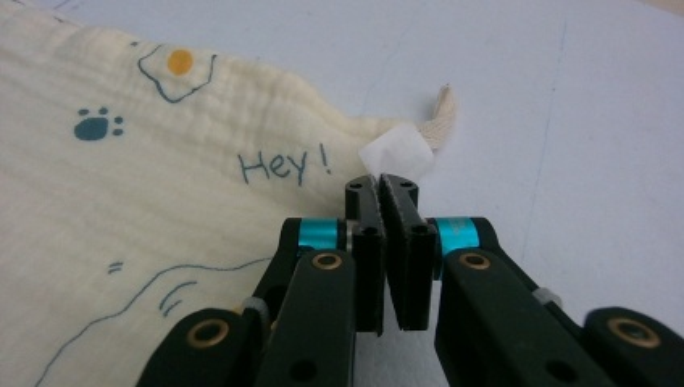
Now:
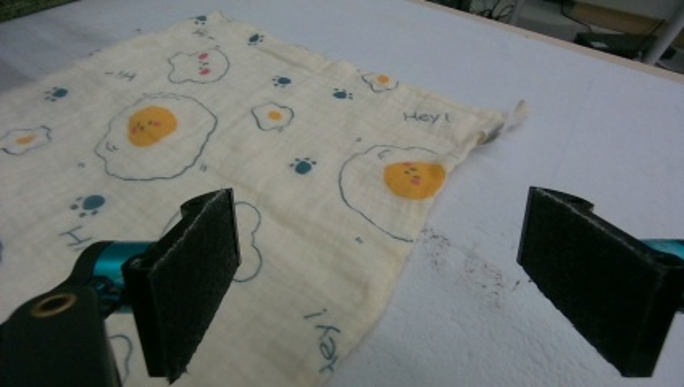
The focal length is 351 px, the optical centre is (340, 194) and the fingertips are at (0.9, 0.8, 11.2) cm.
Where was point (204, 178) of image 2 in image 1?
out of view
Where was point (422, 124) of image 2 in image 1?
[279, 187]
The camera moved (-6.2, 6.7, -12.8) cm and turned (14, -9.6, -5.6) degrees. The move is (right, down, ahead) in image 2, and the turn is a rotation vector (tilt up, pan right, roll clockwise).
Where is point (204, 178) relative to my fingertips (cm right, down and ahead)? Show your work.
Same point in image 1: out of view, so can't triangulate
Depth ≈ 20.2 cm
Right of the camera = (x - centre x) · depth / focal length = (204 - 340) · 20.2 / 351 = -7.8 cm
Down from the camera = (y - centre y) · depth / focal length = (178 - 194) · 20.2 / 351 = -0.9 cm
From the fingertips = (right, down, depth) - fingertips = (-7.8, -0.9, 20.2) - (0.9, 0.8, 11.2) = (-8.7, -1.7, 9.0) cm
If I closed now, would that point be between the fingertips? no
